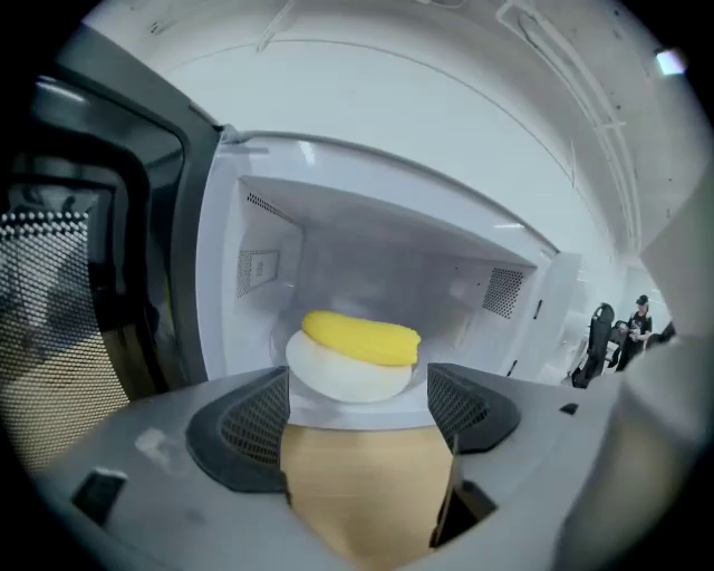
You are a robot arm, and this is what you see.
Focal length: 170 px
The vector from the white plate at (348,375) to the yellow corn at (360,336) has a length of 4 centimeters.
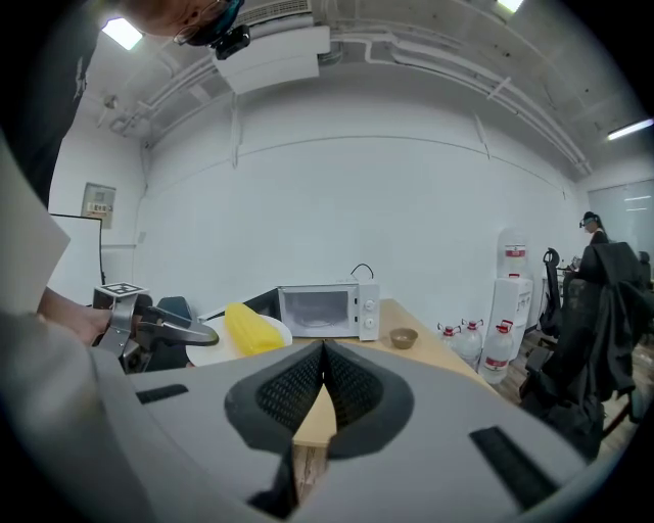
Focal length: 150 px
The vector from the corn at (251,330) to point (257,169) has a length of 135 centimeters.
